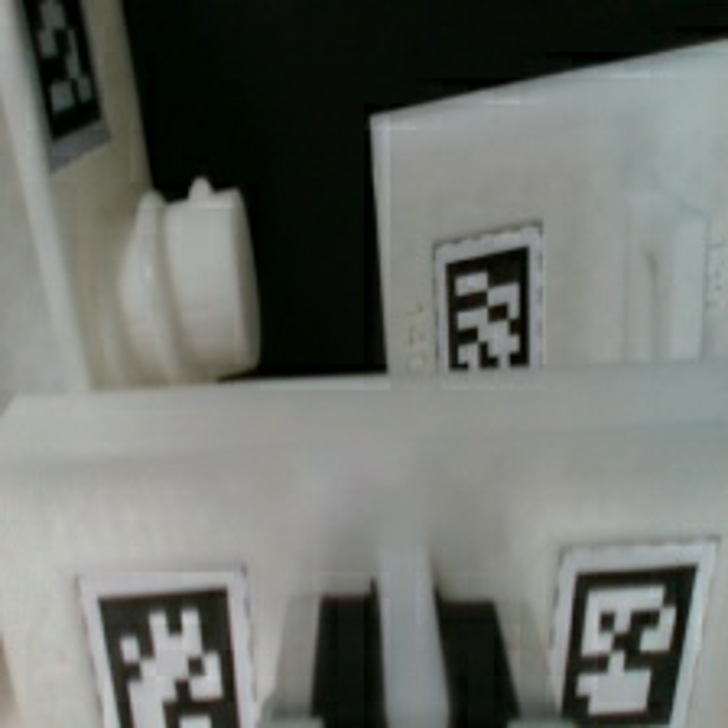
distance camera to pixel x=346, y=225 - 13.1 cm
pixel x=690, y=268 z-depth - 11.9 cm
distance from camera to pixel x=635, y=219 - 12.3 cm
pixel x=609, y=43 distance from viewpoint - 12.6 cm
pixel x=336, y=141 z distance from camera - 12.6 cm
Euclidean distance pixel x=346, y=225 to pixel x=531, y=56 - 5.1 cm
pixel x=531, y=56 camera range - 12.5 cm
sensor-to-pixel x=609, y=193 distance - 12.1 cm
